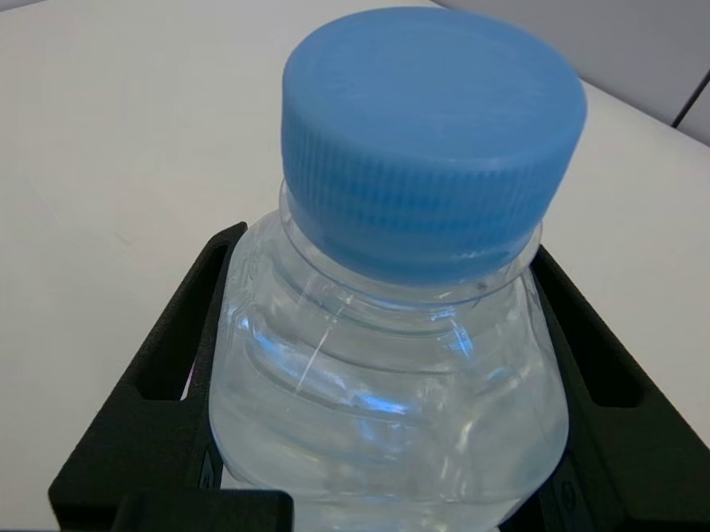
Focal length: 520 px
Say the depth of the point at (147, 92).

roughly 370 mm

What's the straight distance from the point at (115, 234) over to the point at (680, 350)?

roughly 300 mm

Please tell me whether the point at (198, 120) or the point at (657, 357) is farther from the camera.

the point at (198, 120)

Depth of the point at (115, 234) from the viewer?

roughly 277 mm

Tell me how far into the scene the point at (9, 195) sits, measured from the camera.

roughly 288 mm

Estimate depth: the point at (100, 330).

roughly 237 mm

